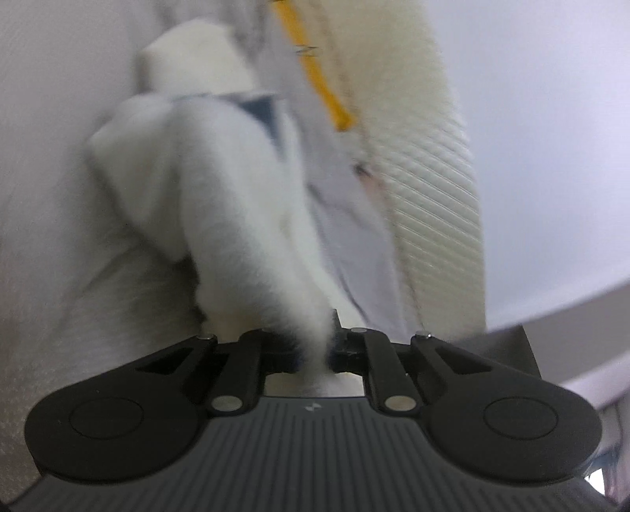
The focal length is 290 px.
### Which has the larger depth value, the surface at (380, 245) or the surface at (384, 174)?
The surface at (384, 174).

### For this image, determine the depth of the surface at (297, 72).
Roughly 58.1 centimeters.

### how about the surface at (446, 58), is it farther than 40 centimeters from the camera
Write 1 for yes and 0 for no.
1

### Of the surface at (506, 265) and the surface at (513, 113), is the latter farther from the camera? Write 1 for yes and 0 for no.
0

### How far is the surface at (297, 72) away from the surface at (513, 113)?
Roughly 86.5 centimeters.

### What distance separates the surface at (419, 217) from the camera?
Roughly 104.5 centimeters.

